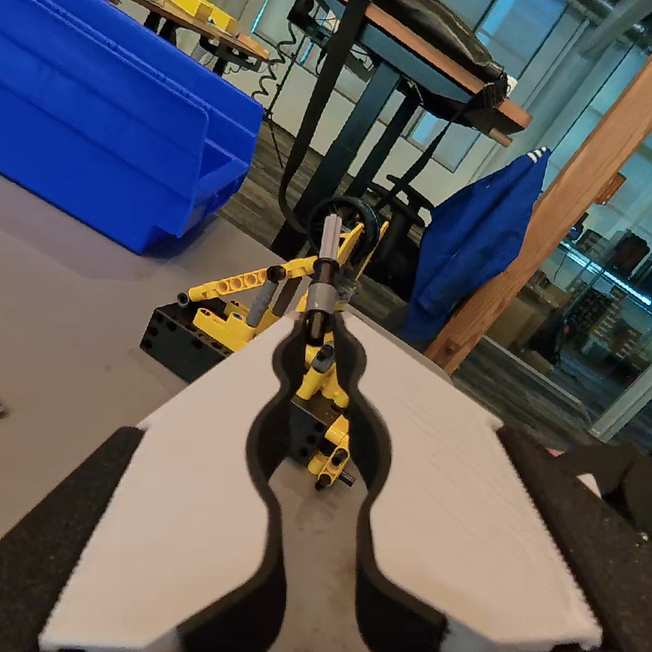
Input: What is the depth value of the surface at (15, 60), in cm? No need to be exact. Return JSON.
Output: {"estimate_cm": 33}
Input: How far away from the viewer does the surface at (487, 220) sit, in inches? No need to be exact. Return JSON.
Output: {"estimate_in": 75}
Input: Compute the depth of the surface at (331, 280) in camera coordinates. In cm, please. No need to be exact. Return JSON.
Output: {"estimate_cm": 15}
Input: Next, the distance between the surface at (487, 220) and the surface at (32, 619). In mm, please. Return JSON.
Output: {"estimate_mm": 1948}
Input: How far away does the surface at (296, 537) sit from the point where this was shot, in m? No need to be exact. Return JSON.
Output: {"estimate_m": 0.24}
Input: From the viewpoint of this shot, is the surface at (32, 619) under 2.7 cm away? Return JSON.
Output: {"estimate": false}
